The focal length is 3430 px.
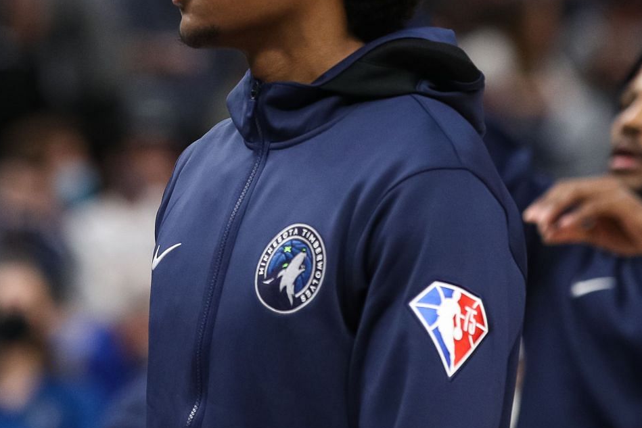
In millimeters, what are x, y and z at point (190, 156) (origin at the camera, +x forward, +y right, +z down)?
(5899, -225, -99)

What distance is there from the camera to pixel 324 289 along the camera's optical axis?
5.02 meters

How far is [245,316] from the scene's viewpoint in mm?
5133

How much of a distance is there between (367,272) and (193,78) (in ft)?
57.3

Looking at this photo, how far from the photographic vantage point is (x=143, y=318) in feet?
50.0

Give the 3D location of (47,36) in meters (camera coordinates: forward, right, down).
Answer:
(20.46, -1.64, -1.06)

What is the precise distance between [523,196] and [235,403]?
3005 millimetres

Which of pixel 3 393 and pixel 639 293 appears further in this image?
pixel 3 393

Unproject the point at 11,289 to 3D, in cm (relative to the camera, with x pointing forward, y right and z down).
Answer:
(1460, -132, 32)

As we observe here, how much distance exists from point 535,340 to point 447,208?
3.53 metres

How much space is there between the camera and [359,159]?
16.9 ft

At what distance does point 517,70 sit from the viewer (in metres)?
21.1

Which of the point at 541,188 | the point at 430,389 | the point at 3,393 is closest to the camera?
the point at 430,389

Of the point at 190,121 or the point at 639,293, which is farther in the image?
the point at 190,121

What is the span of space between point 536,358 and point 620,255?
1.40 feet

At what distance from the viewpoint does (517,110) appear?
68.3ft

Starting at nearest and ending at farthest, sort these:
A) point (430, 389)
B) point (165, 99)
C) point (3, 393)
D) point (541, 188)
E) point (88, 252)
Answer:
1. point (430, 389)
2. point (541, 188)
3. point (3, 393)
4. point (88, 252)
5. point (165, 99)

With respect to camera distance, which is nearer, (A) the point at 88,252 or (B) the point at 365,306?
(B) the point at 365,306

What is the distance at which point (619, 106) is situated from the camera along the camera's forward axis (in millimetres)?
9163

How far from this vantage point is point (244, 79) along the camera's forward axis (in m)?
5.78

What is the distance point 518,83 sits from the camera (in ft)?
68.9

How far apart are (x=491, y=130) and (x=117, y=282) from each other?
31.0 feet

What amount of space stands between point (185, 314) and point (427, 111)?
19.6 inches
